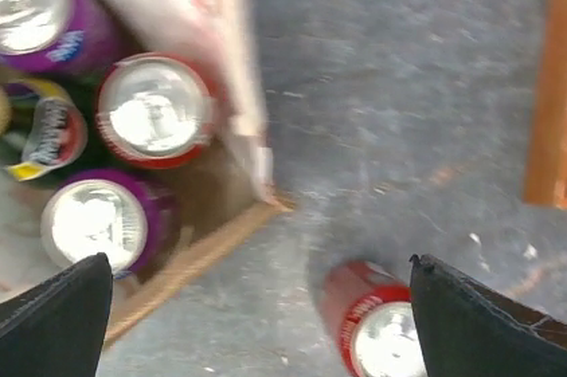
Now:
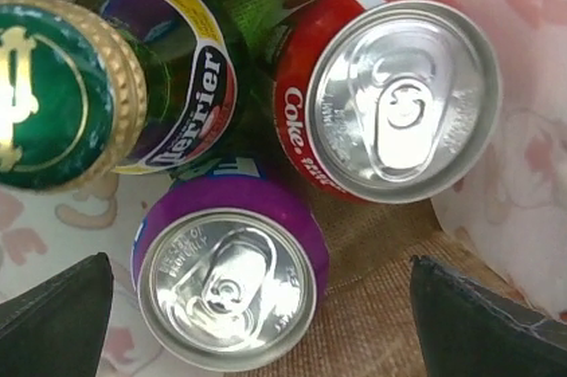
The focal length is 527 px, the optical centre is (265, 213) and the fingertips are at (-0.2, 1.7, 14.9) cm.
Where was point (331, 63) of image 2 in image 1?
[114, 96]
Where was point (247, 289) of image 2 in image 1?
[103, 223]
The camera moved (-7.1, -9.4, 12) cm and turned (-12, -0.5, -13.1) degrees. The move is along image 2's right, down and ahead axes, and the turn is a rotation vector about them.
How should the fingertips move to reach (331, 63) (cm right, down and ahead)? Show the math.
In image 1: (114, 96)
Lens distortion: small
Without the rotation = (114, 96) rotated by (12, 0.5, 13.1) degrees = (153, -60)
Disparity in x = 153 - 331 = -178 px
Pixels from centre = 153 - 265 = -112 px
Depth = (focal length * move right - pixels from centre * move ahead) / disparity = (527 * (-7.1) - (-112) * 12) / (-178) = (-3741.7 - (-1344)) / (-178) = -2397.7 / (-178) = 13.5 cm
Right of the camera = (x - centre x) * depth / focal length = (331 - 265) * 13.5 / 527 = 1.7 cm
Down from the camera = (y - centre y) * depth / focal length = (63 - 213) * 13.5 / 527 = -3.8 cm
Offset = (right, down, depth) - fingertips = (1.7, -3.8, 13.5) - (-0.2, 1.7, 14.9) = (1.9, -5.5, -1.4) cm
Between the fingers? no
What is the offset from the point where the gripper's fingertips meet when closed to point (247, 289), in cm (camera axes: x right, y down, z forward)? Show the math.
In image 1: (103, 223)
Lens distortion: small
Without the rotation = (103, 223) rotated by (12, 0.5, 13.1) degrees = (119, 75)
Disparity in y = 75 - 289 = -214 px
Pixels from centre = 75 - 213 = -138 px
Depth = (focal length * move down - pixels from centre * move ahead) / disparity = (527 * (-9.4) - (-138) * 12) / (-214) = (-4953.8 - (-1656)) / (-214) = -3297.8 / (-214) = 15.4 cm
Right of the camera = (x - centre x) * depth / focal length = (247 - 265) * 15.4 / 527 = -0.5 cm
Down from the camera = (y - centre y) * depth / focal length = (289 - 213) * 15.4 / 527 = 2.2 cm
Offset = (right, down, depth) - fingertips = (-0.5, 2.2, 15.4) - (-0.2, 1.7, 14.9) = (-0.3, 0.5, 0.5) cm
Between the fingers? yes
